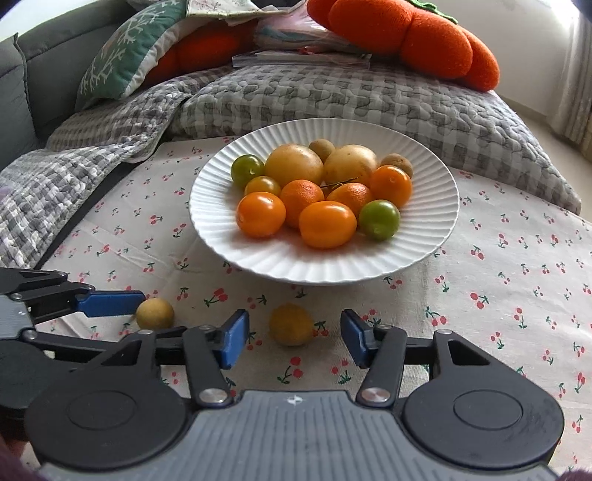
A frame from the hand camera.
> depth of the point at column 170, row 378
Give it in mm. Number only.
152
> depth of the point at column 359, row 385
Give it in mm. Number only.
143
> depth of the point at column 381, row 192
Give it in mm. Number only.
188
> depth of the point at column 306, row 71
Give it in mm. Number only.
337
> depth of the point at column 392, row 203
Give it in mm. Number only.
172
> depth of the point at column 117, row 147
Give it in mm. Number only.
320
